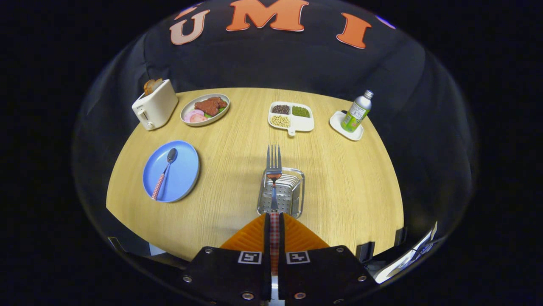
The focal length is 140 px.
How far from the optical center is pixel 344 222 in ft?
0.919

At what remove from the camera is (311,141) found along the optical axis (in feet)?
1.388

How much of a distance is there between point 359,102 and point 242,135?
0.395 m

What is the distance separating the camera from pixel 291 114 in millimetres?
460

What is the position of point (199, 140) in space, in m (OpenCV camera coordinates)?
(-0.241, -0.068, 0.393)

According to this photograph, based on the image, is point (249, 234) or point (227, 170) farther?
point (227, 170)

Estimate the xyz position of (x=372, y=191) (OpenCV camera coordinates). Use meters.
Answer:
(0.295, 0.115, 0.337)

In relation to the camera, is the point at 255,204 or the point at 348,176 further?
the point at 348,176

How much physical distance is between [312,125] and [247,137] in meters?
0.220

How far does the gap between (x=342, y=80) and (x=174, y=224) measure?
0.946 meters

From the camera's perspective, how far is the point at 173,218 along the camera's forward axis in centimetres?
25.1

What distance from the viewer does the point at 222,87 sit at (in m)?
0.663

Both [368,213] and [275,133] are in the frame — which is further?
[275,133]

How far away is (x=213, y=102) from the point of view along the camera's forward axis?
0.458m

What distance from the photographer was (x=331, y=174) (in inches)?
14.16

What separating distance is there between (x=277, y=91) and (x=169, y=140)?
0.529 meters

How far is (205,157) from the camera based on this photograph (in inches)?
14.14

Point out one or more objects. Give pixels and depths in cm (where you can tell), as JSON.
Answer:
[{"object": "green bottle", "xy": [356, 111], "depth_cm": 37.6}, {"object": "spoon", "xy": [165, 172], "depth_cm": 30.6}, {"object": "blue plate", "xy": [183, 174], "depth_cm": 31.6}, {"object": "white toaster", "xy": [154, 104]}, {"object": "wire cutlery holder", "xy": [297, 199]}, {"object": "fork", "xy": [273, 163]}]
